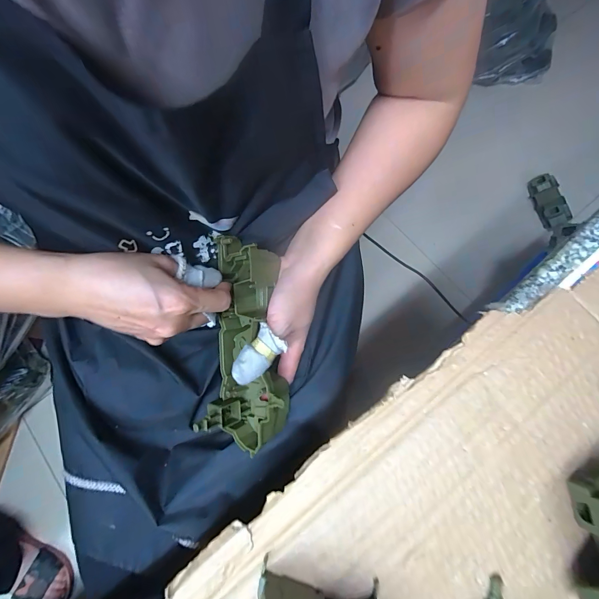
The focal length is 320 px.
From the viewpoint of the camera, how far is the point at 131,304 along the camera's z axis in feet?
0.736

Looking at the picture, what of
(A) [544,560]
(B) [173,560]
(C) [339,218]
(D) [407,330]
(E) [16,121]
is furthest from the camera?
(D) [407,330]

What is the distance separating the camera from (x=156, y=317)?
9.13 inches

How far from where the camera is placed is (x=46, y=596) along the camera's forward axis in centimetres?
76.6

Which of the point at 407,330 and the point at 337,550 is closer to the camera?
the point at 337,550

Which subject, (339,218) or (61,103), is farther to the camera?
(339,218)

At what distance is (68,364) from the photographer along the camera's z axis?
33.1 centimetres

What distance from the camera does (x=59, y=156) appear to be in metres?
0.168

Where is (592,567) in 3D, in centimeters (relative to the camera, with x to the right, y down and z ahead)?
(16.4, 14.9, 17.9)

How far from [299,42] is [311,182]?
11.7 centimetres

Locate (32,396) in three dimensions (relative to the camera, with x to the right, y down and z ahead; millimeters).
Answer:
(-702, 252, 866)

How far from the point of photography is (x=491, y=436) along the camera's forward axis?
200mm

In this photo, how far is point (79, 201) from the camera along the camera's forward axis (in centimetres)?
19.6

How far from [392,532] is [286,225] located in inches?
9.51

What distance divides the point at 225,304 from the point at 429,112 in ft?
0.789

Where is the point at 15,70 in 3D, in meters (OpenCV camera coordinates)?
(-0.125, -0.102, 0.140)

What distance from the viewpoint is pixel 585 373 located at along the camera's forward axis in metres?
0.209

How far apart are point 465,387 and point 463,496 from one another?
2.51 inches

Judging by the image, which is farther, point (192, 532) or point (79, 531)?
point (79, 531)

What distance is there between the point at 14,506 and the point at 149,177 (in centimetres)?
105.8

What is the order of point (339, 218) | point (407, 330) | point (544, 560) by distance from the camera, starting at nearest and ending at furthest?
point (544, 560) → point (339, 218) → point (407, 330)

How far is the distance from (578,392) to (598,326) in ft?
0.166

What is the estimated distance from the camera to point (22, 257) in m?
0.207
